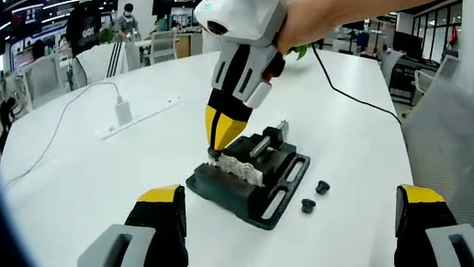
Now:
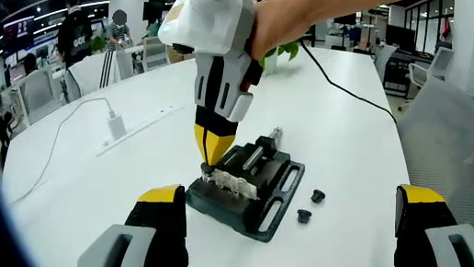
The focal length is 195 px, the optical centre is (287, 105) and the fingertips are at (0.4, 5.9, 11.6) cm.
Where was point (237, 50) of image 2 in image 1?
[268, 38]
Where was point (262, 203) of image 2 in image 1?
[266, 190]
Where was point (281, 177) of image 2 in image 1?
[286, 167]
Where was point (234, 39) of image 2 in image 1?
[267, 27]
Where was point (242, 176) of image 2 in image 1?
[248, 162]
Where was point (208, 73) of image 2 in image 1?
[230, 59]
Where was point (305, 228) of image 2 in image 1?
[308, 218]
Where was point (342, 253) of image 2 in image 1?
[344, 244]
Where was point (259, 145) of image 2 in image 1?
[266, 134]
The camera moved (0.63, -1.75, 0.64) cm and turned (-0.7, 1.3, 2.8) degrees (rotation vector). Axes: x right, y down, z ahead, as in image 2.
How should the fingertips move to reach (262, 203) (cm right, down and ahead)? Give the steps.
Same point in image 1: (266, 190)
Lens distortion: too large to triangulate
Depth ≈ 22.7 cm
Right of the camera ≈ -3.2 cm
Down from the camera ≈ 12.5 cm
Offset = (right, down, depth) − fingertips = (-3.2, 12.5, 22.7) − (0.4, 5.9, 11.6) = (-3.6, 6.6, 11.1) cm
Between the fingers? no
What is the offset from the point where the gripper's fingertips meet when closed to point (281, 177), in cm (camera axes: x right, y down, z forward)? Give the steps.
Same point in image 1: (286, 167)
Lens distortion: small
With the camera's turn undone = (286, 167) rotated by (0.7, -1.3, -2.8) degrees = (285, 164)
Disparity in y = 164 − 177 = -13 px
Pixels from centre = 164 − 105 = 59 px
Depth = (focal length × move down − pixels from centre × move ahead) ÷ disparity = (195 × (-1.75) − 59 × 0.64) ÷ (-13) = (-341.25 − 37.76) ÷ (-13) = -379.01 ÷ (-13) = 29.2 cm
Right of the camera ≈ -0.9 cm
Down from the camera ≈ 11.2 cm
Offset = (right, down, depth) − fingertips = (-0.9, 11.2, 29.2) − (0.4, 5.9, 11.6) = (-1.3, 5.3, 17.6) cm
Between the fingers? no
